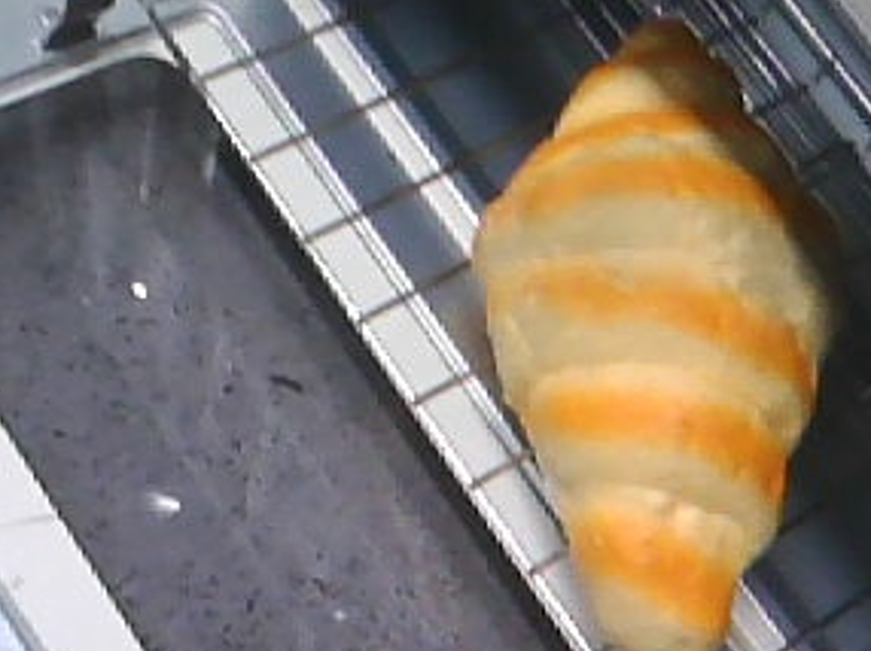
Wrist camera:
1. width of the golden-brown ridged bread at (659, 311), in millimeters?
I'd put it at 69 mm.
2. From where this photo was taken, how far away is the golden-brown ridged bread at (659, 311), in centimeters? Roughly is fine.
30 cm or so.
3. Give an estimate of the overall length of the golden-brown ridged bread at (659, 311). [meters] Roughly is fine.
Best guess, 0.11 m.
